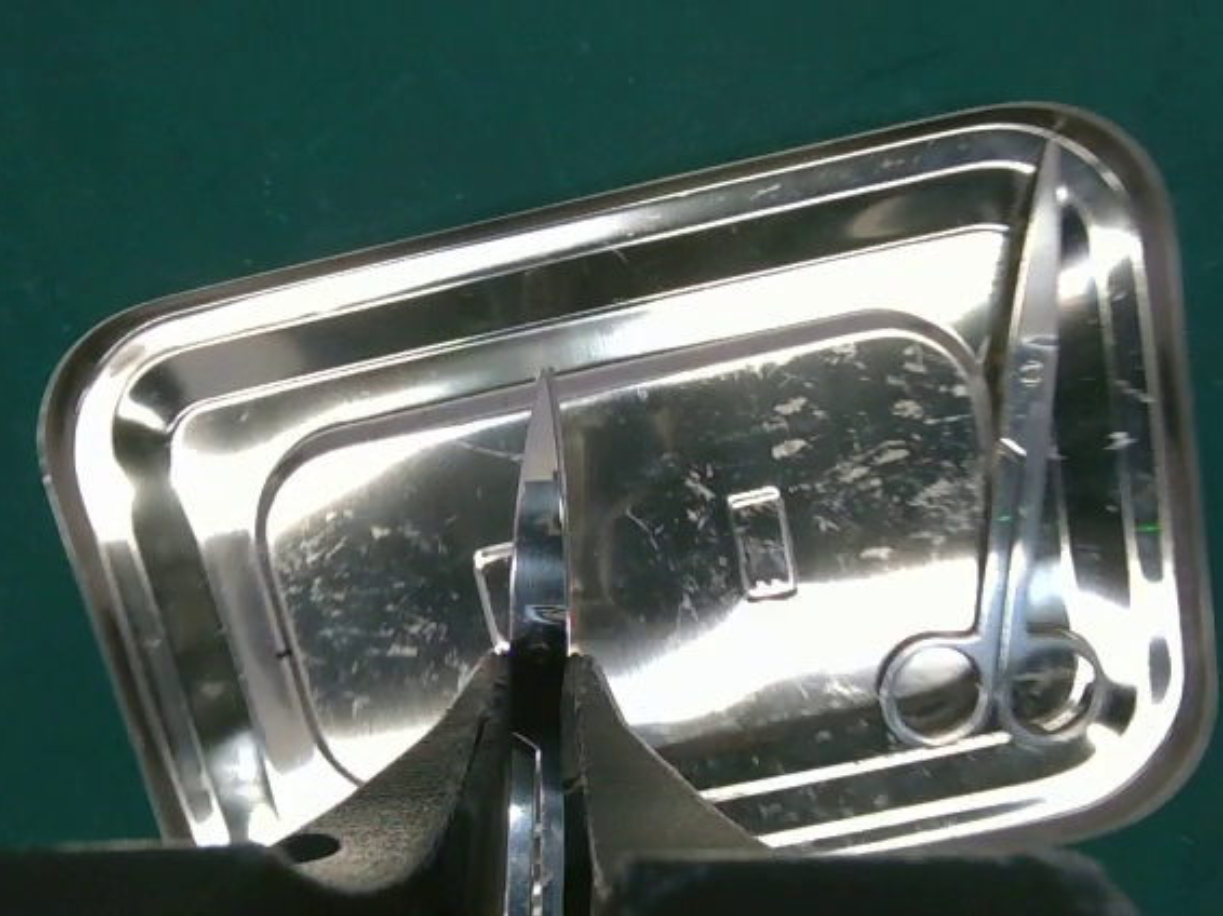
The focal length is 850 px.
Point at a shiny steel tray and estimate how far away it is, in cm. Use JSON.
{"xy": [281, 452], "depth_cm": 18.8}
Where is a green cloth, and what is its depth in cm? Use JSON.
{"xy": [93, 160], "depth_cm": 17.8}
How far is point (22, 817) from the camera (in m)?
0.207
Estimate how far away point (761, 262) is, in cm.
17.8
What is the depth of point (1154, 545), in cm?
18.7
